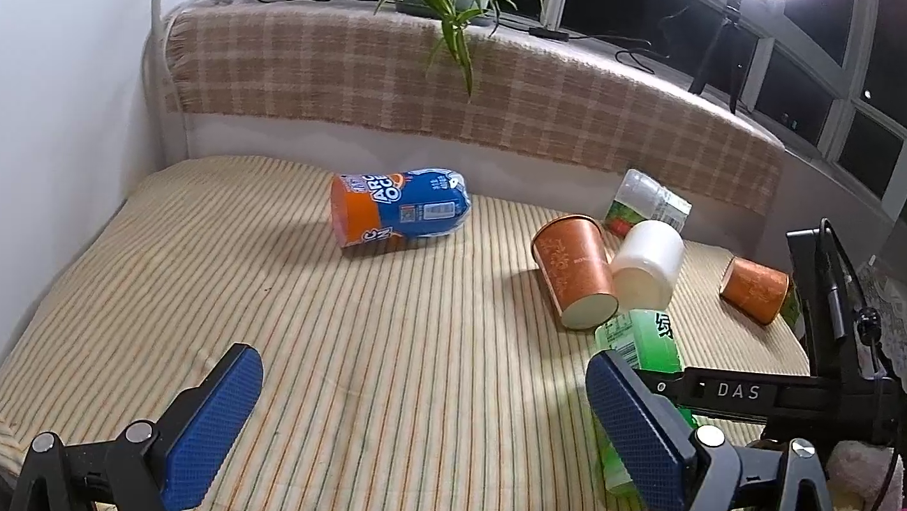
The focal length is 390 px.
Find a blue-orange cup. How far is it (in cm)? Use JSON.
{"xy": [396, 213], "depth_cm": 33.4}
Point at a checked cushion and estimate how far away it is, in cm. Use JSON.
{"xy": [483, 91], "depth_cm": 41.7}
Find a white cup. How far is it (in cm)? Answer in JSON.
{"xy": [648, 260], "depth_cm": 29.8}
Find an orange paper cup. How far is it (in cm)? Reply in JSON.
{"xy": [575, 270], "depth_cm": 29.6}
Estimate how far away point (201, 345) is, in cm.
23.8
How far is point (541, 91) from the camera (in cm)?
40.8
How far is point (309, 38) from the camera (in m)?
0.38
